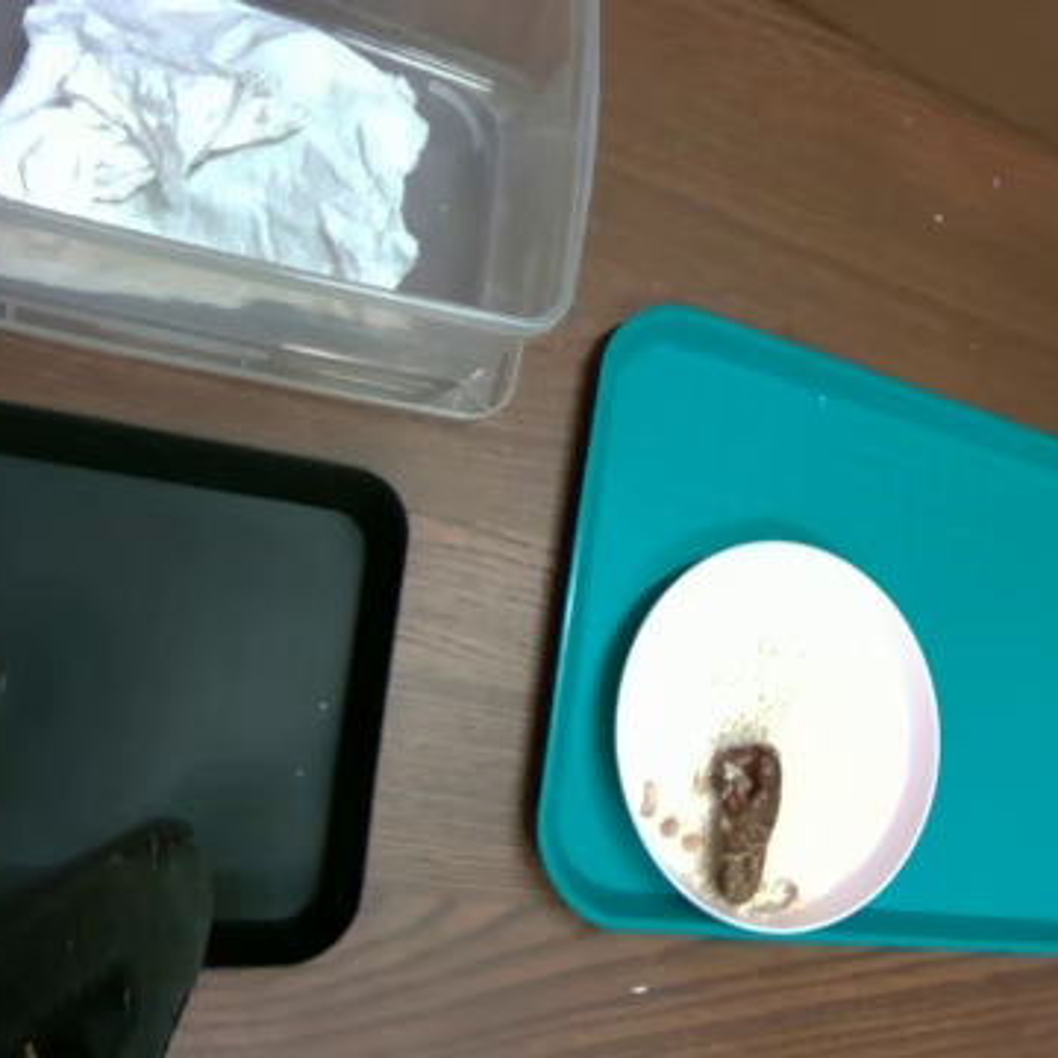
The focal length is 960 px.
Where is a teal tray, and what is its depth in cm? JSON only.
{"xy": [759, 442], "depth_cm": 51.3}
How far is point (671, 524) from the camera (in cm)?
47.9
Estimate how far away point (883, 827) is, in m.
0.488
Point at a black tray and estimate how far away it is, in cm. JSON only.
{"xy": [60, 606], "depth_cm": 35.6}
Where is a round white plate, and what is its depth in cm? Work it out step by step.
Position in the image: (777, 656)
Endpoints: (756, 546), (798, 928)
Apparent size = √((798 − 756)² + (928 − 546)²) = 384 px
Real size ≈ 18.4 cm
Distance = focal length × real size / apparent size = 960 × 18.4 / 384 = 46.0 cm
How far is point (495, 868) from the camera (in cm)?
41.0
